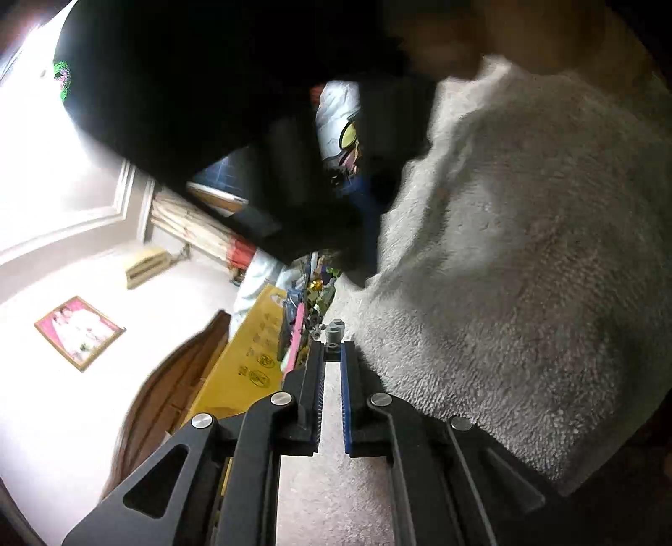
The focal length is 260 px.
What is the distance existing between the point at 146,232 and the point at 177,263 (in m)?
0.71

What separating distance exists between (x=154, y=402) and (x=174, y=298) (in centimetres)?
123.7

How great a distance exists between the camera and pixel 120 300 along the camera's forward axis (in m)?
1.61

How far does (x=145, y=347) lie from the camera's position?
1396mm

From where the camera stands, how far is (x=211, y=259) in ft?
9.48

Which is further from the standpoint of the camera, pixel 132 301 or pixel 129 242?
pixel 129 242

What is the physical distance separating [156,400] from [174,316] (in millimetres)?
936

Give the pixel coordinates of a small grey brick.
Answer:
(334, 336)

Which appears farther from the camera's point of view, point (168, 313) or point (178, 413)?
point (168, 313)

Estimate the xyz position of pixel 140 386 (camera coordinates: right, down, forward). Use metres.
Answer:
(-1.157, 0.614, 1.117)

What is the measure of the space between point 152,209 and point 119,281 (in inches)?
50.33

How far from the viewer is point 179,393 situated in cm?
120.8

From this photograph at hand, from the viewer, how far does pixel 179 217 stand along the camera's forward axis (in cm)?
257.4

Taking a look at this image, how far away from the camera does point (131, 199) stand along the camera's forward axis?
2.20 m

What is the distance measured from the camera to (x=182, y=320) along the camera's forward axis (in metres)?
1.87

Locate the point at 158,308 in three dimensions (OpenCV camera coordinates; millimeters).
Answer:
(-1517, 220, 1820)

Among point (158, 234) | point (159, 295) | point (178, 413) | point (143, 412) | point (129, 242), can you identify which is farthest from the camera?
point (158, 234)

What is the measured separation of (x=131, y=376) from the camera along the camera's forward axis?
1129mm
